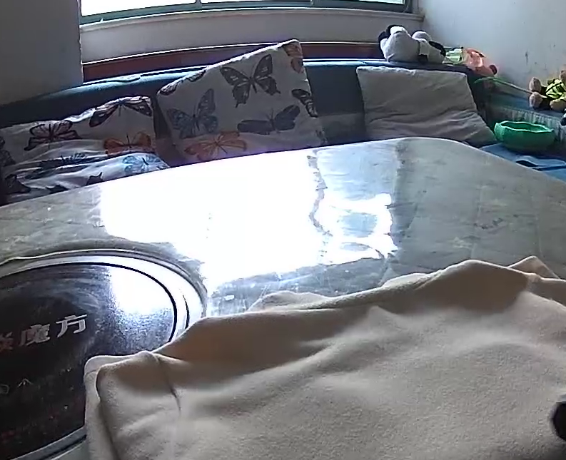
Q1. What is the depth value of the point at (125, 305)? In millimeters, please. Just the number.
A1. 344

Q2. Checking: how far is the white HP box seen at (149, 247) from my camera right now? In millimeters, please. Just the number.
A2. white HP box not visible

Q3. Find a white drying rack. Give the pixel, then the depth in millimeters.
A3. not visible

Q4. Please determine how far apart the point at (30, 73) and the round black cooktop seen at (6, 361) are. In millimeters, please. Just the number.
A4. 2015

